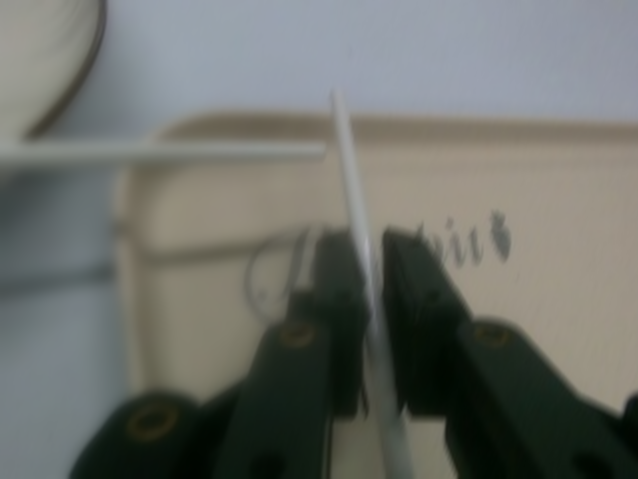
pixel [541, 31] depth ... 27 cm
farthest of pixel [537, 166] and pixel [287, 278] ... pixel [537, 166]
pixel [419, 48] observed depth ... 21 cm
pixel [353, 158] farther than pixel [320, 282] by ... 3 cm
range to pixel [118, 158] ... 8 cm
